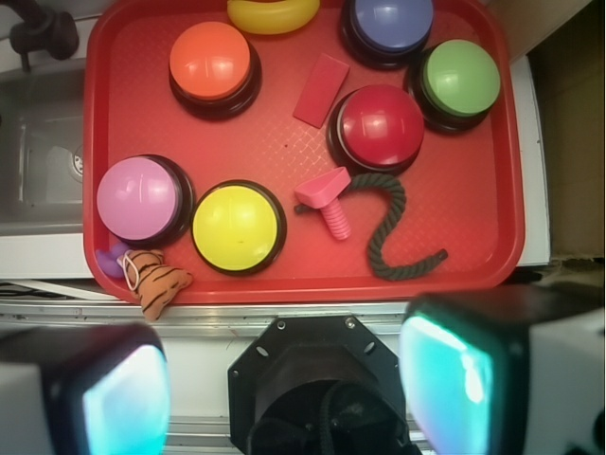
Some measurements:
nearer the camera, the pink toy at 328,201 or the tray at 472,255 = pink toy
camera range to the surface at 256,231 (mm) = 258
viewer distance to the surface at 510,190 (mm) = 288
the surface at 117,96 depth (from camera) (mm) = 295
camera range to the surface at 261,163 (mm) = 293
